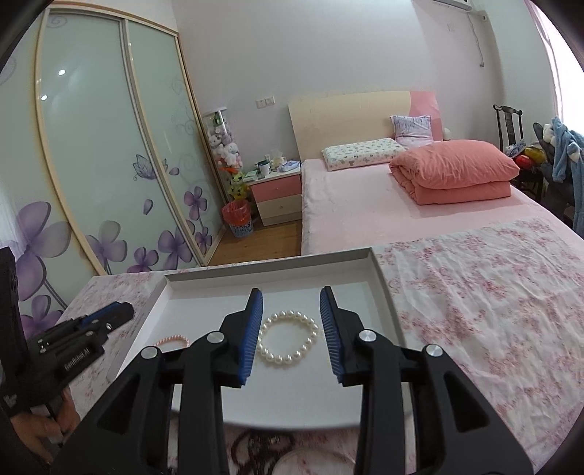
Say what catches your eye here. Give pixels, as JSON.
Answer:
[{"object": "round white pearl bracelet", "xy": [288, 341]}]

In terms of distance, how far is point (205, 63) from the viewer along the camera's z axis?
5.200ft

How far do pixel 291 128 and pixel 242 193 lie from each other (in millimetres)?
771

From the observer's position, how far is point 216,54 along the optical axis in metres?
1.540

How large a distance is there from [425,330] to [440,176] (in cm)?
92.4

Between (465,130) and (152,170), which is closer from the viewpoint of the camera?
(152,170)

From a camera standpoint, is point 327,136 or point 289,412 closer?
point 289,412

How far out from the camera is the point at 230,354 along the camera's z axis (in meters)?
0.075

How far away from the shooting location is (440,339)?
172 mm

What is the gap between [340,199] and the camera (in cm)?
120.2

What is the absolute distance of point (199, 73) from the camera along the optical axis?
1.641m

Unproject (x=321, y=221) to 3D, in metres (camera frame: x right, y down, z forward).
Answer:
(0.138, -0.073, 1.056)

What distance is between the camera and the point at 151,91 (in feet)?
3.866

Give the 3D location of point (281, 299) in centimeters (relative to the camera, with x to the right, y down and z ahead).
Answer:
(-1.3, 7.8, 28.0)

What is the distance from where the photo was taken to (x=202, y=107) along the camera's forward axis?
1.837 m

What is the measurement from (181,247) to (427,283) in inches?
63.28

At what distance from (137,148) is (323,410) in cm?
158.1

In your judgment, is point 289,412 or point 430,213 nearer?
point 289,412
